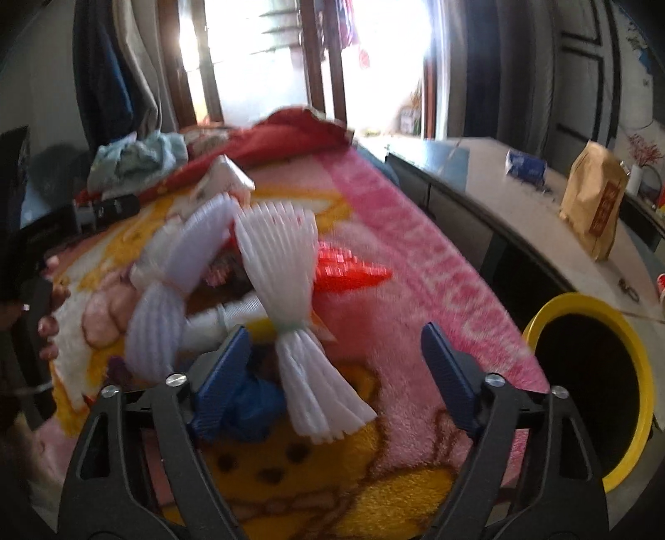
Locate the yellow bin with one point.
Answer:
(640, 374)

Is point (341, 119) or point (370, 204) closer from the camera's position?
point (370, 204)

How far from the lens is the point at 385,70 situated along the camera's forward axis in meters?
1.913

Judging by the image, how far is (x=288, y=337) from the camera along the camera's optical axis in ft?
0.449

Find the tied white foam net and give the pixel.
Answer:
(290, 315)

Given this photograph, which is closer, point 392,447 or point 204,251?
point 392,447

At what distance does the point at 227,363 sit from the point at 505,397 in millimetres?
96

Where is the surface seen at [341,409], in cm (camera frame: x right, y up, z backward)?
(0.5, -7.1, -11.1)

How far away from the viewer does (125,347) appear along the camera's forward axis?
12.2cm

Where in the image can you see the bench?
(519, 216)

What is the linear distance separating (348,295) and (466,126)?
181.4 cm

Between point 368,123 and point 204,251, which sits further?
point 368,123

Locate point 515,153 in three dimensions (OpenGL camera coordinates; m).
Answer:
(0.677, 0.411, -0.702)

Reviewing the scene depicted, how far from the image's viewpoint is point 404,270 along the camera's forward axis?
0.227 meters

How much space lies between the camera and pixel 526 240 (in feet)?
1.474

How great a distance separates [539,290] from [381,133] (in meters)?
2.732

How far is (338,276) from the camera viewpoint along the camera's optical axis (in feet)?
0.541

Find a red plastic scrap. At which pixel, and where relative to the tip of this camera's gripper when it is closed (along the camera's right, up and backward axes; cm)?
(349, 270), offset (1.0, 3.3, -4.0)

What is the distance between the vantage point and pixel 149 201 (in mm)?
429

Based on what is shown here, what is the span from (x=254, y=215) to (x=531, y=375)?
22.3 cm

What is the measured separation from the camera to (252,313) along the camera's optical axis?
0.161m
